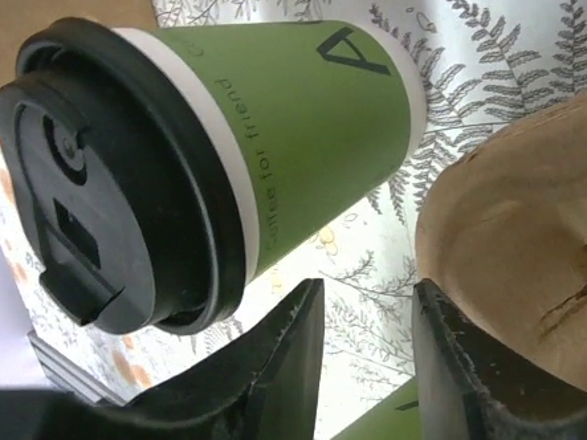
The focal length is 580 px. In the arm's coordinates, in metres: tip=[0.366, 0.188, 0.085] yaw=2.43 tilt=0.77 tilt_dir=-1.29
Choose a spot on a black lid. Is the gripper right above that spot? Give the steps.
Black lid: pixel (123, 196)
Where the gripper would land: (514, 185)
Offset right in the image ≈ -0.036 m
Offset up in the image ≈ 0.031 m
Image right, in the arm's axes = (cos(yaw), sin(yaw)) = (cos(2.43), sin(2.43)) = (-0.757, 0.653)
Image up, in the arm's axes = (-sin(yaw), cos(yaw)) = (-0.653, -0.757)
Move = offset right × image right + offset up × image up = -0.036 × (-0.757, 0.653) + 0.031 × (-0.653, -0.757) = (0.007, -0.047) m
Goal = tip + move = (0.366, 0.188) + (0.007, -0.047) = (0.373, 0.141) m
Length of the move = √(0.007² + (-0.047)²) = 0.048 m
Lined up (within 0.02 m)? 0.048 ≥ 0.02, so no
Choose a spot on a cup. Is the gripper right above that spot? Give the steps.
Cup: pixel (198, 138)
Where the gripper would land: (514, 185)
Offset right in the image ≈ -0.030 m
Offset up in the image ≈ 0.040 m
Image right, in the arm's axes = (cos(yaw), sin(yaw)) = (cos(2.43), sin(2.43)) = (-0.757, 0.653)
Image up, in the arm's axes = (-sin(yaw), cos(yaw)) = (-0.653, -0.757)
Move = offset right × image right + offset up × image up = -0.030 × (-0.757, 0.653) + 0.040 × (-0.653, -0.757) = (-0.003, -0.050) m
Goal = tip + move = (0.366, 0.188) + (-0.003, -0.050) = (0.363, 0.138) m
Length of the move = √((-0.003)² + (-0.050)²) = 0.050 m
Lined up (within 0.02 m)? 0.050 ≥ 0.02, so no
